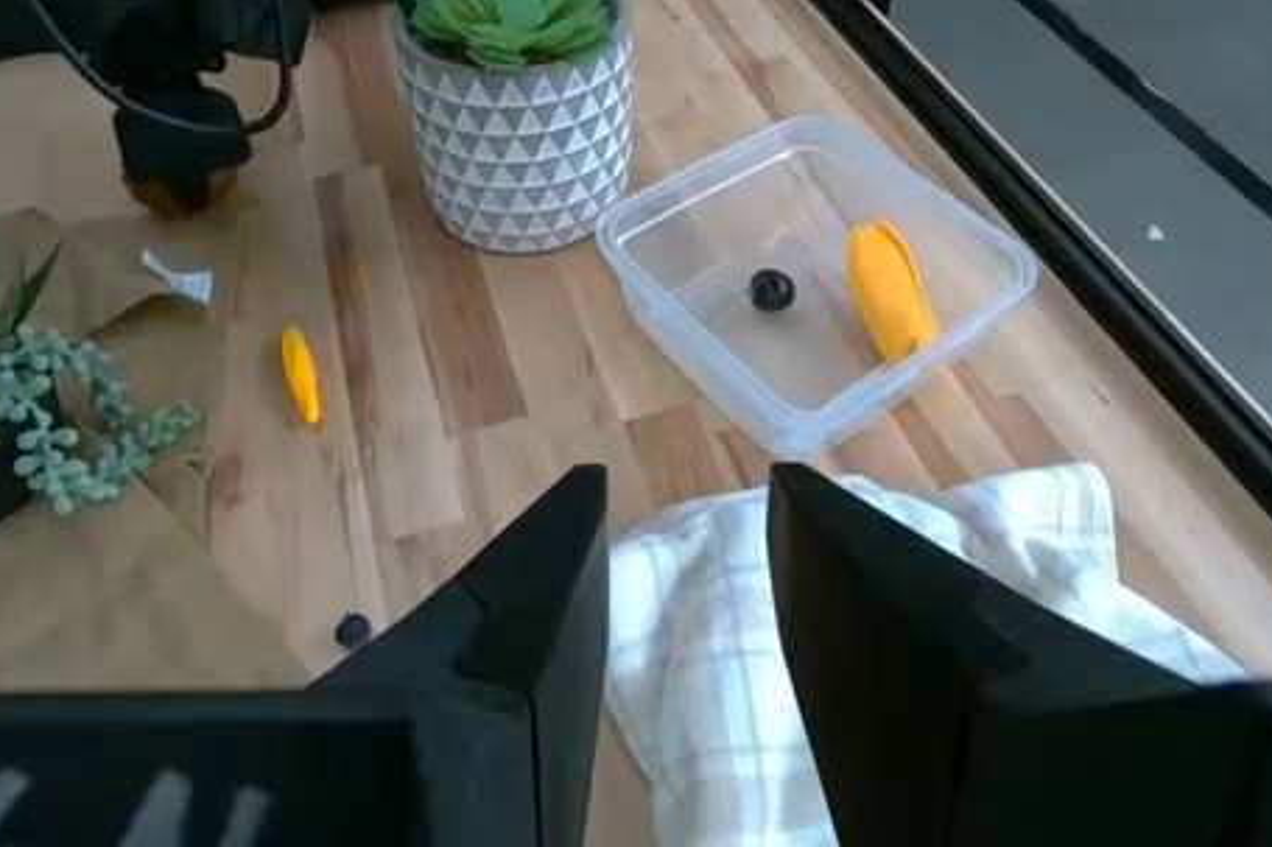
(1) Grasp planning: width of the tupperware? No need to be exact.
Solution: 17 cm
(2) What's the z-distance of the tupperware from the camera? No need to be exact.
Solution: 53 cm
